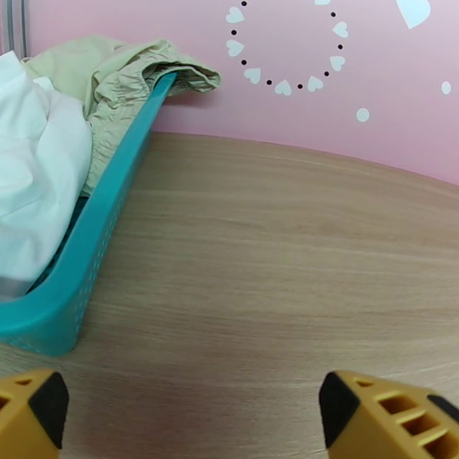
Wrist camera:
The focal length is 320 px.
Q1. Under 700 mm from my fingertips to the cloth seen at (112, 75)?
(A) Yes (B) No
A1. (A)

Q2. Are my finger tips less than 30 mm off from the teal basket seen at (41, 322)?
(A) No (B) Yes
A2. (A)

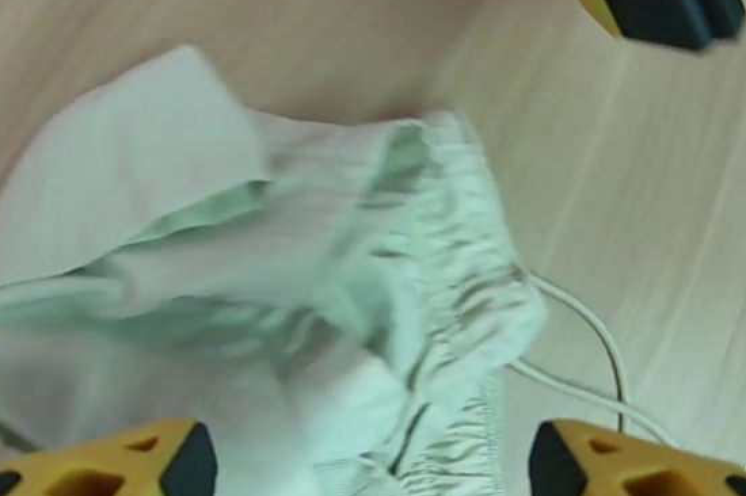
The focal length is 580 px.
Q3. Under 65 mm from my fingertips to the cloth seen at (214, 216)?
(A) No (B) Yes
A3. (A)

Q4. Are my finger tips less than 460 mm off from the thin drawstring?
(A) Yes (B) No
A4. (A)

